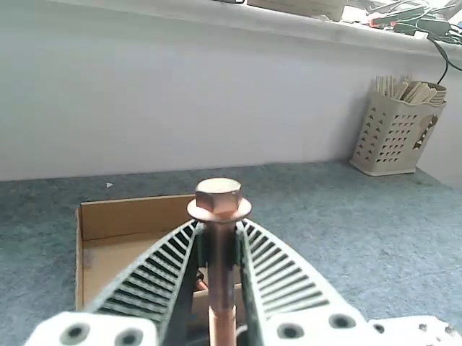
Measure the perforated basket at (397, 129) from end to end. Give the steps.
Actual size ~ 15.2 cm
Endpoints: (384, 174), (407, 103)
Size in the image = sqrt((407 - 384)**2 + (174 - 103)**2) = 75 px
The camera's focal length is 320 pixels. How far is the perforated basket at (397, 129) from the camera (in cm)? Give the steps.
Depth = focal length * actual size / size in the image = 320 * 15.2 / 75 = 64.9 cm
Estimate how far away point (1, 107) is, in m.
0.410
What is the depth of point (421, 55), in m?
0.629
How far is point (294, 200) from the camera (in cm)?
52.9
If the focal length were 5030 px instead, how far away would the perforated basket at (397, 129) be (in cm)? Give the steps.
Depth = focal length * actual size / size in the image = 5030 * 15.2 / 75 = 1019.4 cm
